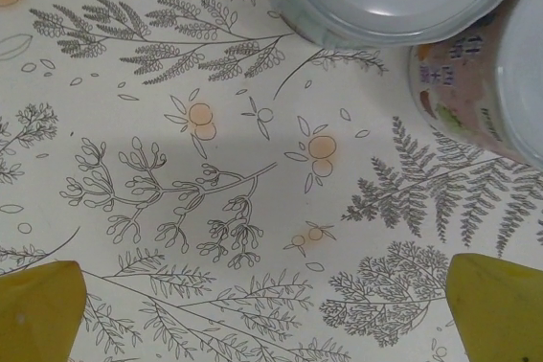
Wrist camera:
- fingertips → the pinkish-labelled can at (513, 81): 91 millimeters
